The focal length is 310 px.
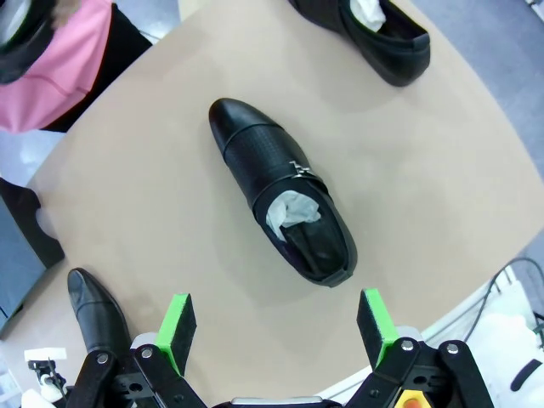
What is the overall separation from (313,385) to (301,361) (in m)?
0.045

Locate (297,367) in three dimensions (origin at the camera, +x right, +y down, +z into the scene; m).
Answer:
(0.036, 0.223, 0.399)

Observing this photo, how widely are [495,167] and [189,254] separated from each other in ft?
1.483

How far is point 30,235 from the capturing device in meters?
0.415

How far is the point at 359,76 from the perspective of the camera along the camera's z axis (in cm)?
38.3

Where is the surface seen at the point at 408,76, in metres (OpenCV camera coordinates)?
(0.172, -0.169, 0.338)

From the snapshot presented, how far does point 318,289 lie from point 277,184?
16.4 cm

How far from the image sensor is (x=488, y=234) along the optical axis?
351 mm

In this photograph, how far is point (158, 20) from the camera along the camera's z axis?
144.3 cm

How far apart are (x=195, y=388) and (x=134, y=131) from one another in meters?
0.422

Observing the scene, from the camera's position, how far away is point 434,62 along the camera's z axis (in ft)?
1.186

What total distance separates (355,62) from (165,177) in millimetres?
318

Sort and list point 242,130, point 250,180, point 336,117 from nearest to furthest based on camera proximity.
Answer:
point 250,180 → point 242,130 → point 336,117

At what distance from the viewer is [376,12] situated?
0.313 metres

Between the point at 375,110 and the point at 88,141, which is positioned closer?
the point at 375,110

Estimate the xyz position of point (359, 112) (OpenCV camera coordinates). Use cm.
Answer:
(11.6, -13.0, 38.3)

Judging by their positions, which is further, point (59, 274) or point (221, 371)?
point (59, 274)

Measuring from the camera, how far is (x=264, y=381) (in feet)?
1.337

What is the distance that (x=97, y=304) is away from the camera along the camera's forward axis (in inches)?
16.34

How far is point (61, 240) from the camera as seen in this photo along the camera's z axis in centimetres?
47.3

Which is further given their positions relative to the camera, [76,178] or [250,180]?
[76,178]

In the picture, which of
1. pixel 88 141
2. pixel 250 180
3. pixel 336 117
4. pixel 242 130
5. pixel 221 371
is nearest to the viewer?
pixel 250 180

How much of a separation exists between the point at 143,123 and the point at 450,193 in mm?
459
